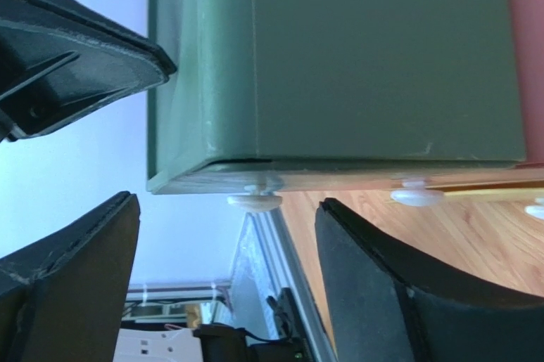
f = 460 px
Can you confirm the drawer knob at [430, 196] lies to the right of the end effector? Yep
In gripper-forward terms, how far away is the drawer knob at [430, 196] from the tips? 22 mm ahead.
